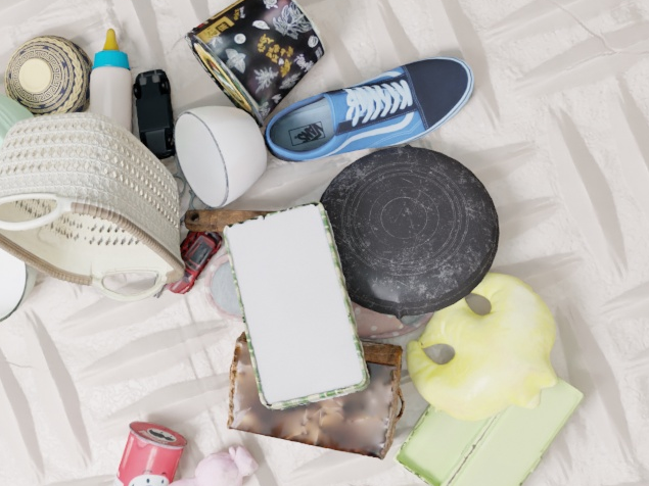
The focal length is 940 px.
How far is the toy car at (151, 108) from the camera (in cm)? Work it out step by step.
Edge pixels: (149, 70), (160, 159)
Real size ≈ 10.7 cm
Size in the image = √((160 - 149)² + (159 - 70)²) = 90 px
Distance from the camera = focal length × real size / size in the image = 940 × 10.7 / 90 = 111.8 cm
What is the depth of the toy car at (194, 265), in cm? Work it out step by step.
Edge pixels: (212, 232), (170, 291)
Real size ≈ 8.6 cm
Size in the image = √((212 - 170)² + (291 - 232)²) = 72 px
Distance from the camera = focal length × real size / size in the image = 940 × 8.6 / 72 = 112.3 cm
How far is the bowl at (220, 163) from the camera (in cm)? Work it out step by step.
Edge pixels: (220, 106), (220, 208)
Real size ≈ 11.5 cm
Size in the image = 208 - 106 = 102 px
Distance from the camera = focal length × real size / size in the image = 940 × 11.5 / 102 = 106.0 cm
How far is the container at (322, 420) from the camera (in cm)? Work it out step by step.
Edge pixels: (230, 382), (404, 403)
Real size ≈ 19.7 cm
Size in the image = √((404 - 230)² + (403 - 382)²) = 175 px
Distance from the camera = focal length × real size / size in the image = 940 × 19.7 / 175 = 105.8 cm
